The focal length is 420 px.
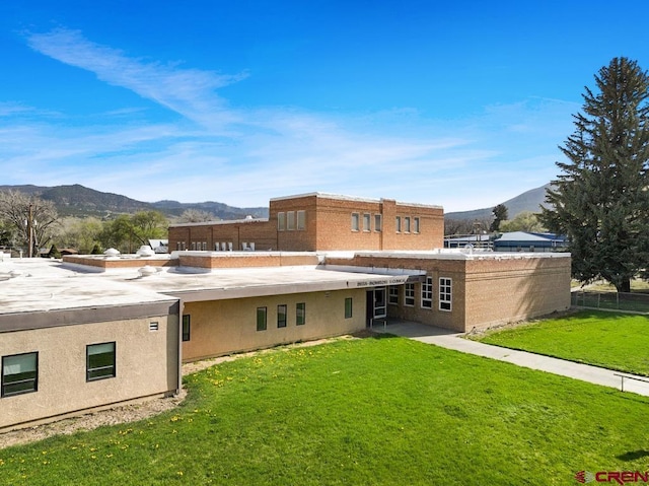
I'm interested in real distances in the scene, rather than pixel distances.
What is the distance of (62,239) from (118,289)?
7544cm

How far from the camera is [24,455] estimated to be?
828 centimetres

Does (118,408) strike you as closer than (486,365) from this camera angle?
Yes

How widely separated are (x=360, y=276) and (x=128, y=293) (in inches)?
477

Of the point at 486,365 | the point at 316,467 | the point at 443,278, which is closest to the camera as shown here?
the point at 316,467

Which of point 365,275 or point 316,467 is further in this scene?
point 365,275

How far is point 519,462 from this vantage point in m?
8.38

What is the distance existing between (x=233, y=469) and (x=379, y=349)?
970 cm

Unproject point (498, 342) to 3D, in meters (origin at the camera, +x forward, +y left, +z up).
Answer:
(18.78, -7.80, -4.46)

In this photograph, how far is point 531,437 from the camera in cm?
941

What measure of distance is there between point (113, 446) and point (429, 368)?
9.75 meters

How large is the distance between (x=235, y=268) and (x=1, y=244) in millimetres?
52864

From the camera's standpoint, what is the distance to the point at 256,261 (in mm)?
25375

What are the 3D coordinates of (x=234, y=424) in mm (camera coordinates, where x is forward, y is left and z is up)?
(9742, 2089, -4226)

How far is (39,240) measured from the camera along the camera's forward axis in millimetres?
63656

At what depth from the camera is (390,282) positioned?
20.8 meters

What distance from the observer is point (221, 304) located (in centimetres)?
1596

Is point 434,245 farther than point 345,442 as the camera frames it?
Yes

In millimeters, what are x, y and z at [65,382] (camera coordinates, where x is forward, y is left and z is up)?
(9992, 6186, -3317)

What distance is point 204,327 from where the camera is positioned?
50.8 ft

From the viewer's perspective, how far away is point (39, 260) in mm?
36844

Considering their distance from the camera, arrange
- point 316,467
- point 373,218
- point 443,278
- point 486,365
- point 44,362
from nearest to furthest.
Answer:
point 316,467, point 44,362, point 486,365, point 443,278, point 373,218

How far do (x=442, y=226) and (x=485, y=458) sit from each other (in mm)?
31632
